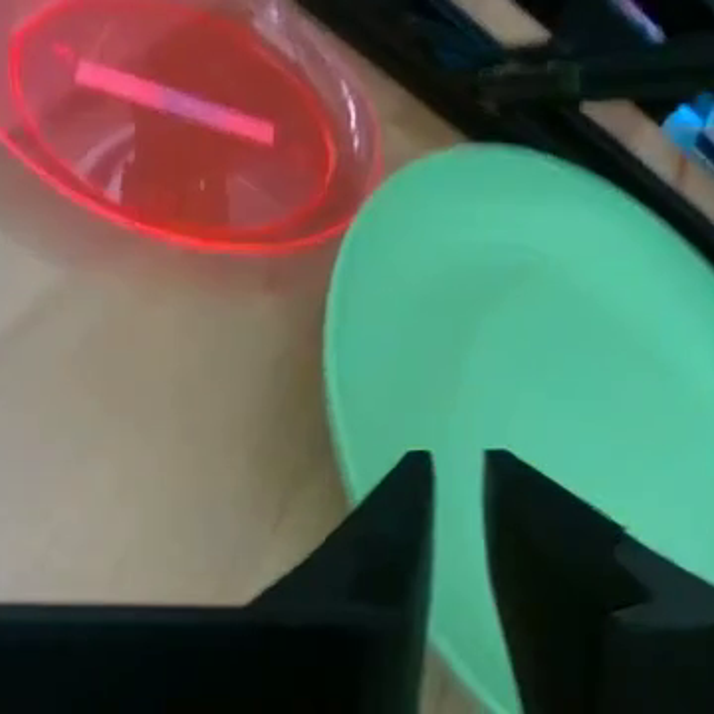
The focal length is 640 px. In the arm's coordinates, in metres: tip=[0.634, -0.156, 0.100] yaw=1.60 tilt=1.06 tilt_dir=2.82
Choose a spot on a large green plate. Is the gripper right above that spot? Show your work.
Large green plate: pixel (540, 334)
Spot straight below the gripper: (260, 597)
Error right in the image ~ 0.105 m
Error up in the image ~ 0.120 m
Image right, in the arm's axes = (cos(yaw), sin(yaw)) = (cos(1.60), sin(1.60)) = (-0.029, 1.000)
Image up, in the arm's axes = (-sin(yaw), cos(yaw)) = (-1.000, -0.029)
Move = error right * image right + error up * image up = 0.105 * (-0.029, 1.000) + 0.120 * (-1.000, -0.029) = (-0.123, 0.102) m
New position = tip + move = (0.634, -0.156) + (-0.123, 0.102) = (0.511, -0.054) m
Distance to move = sqrt((-0.123)**2 + 0.102**2) = 0.160 m
Lined up (within 0.02 m)? 0.160 >= 0.02, so no
